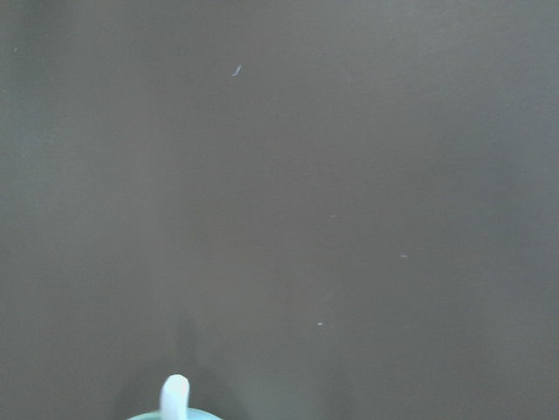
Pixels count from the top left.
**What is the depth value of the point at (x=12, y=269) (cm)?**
40.2 centimetres, roughly.

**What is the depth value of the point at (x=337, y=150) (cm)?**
30.1 centimetres, roughly.

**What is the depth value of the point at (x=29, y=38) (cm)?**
41.6 centimetres, roughly.

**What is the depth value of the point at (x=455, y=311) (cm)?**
26.8 centimetres, roughly.

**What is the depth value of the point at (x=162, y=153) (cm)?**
35.2 centimetres, roughly.

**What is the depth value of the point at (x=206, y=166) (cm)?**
33.7 centimetres, roughly.

